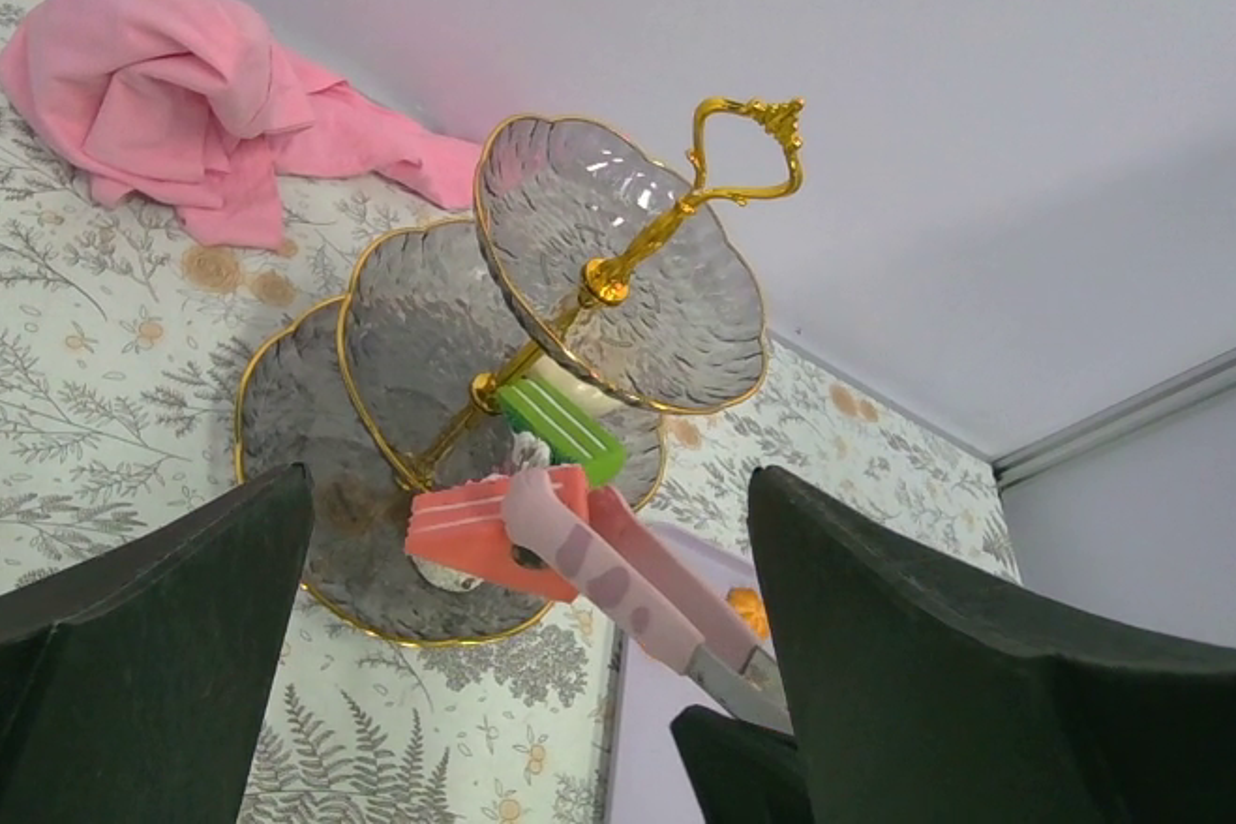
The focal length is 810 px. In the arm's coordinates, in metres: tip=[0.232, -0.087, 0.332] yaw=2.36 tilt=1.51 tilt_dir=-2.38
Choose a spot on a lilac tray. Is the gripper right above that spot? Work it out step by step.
Lilac tray: at (648, 787)
Going straight down, the gripper lands at: (194, 774)
Error right in the picture ≈ 0.269 m
Error up in the picture ≈ 0.019 m
Picture right, in the arm's axes = (cos(yaw), sin(yaw)) = (cos(2.36), sin(2.36)) = (-0.710, 0.704)
Picture up, in the arm's axes = (-sin(yaw), cos(yaw)) = (-0.704, -0.710)
Move = error right × picture right + error up × picture up = 0.269 × (-0.710, 0.704) + 0.019 × (-0.704, -0.710) = (-0.204, 0.176) m
Target = tip + move = (0.232, -0.087) + (-0.204, 0.176) = (0.028, 0.089) m
Distance to move = √((-0.204)² + 0.176²) = 0.269 m
Lined up (within 0.02 m)? 0.269 ≥ 0.02, so no
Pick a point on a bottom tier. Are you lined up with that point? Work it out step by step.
Bottom tier: at (299, 425)
Going straight down, the gripper lands at: (194, 774)
Error right in the picture ≈ 0.013 m
Error up in the picture ≈ 0.200 m
Picture right, in the arm's axes = (cos(yaw), sin(yaw)) = (cos(2.36), sin(2.36)) = (-0.710, 0.704)
Picture up, in the arm's axes = (-sin(yaw), cos(yaw)) = (-0.704, -0.710)
Move = error right × picture right + error up × picture up = 0.013 × (-0.710, 0.704) + 0.200 × (-0.704, -0.710) = (-0.150, -0.133) m
Target = tip + move = (0.232, -0.087) + (-0.150, -0.133) = (0.082, -0.220) m
Distance to move = √((-0.150)² + (-0.133)²) = 0.200 m
Lined up (within 0.02 m)? 0.200 ≥ 0.02, so no
